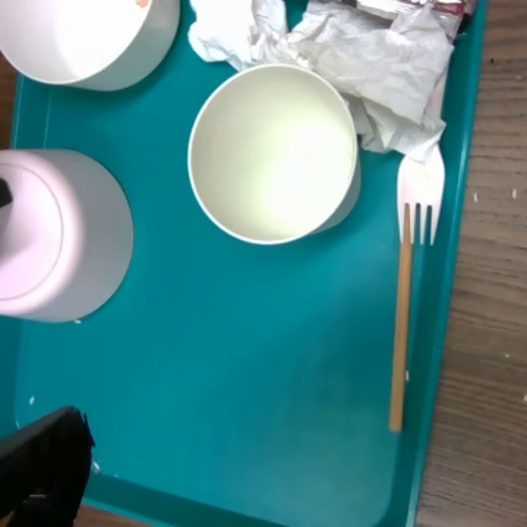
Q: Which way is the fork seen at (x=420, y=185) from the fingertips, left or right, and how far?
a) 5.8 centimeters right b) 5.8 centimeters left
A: a)
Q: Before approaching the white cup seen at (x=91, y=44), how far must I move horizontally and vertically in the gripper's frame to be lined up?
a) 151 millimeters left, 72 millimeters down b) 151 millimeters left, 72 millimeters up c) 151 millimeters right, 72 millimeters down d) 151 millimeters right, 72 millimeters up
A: b)
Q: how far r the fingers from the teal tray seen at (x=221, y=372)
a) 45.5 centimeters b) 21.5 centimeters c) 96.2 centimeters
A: b)
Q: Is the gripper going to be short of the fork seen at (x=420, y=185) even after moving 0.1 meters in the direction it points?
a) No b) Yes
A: b)
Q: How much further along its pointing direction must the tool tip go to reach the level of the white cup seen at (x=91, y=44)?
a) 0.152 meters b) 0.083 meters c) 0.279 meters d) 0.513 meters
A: c)
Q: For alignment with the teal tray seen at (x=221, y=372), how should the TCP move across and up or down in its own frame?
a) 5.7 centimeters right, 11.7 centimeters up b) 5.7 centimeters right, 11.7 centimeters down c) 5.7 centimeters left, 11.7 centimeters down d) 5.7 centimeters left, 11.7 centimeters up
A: c)
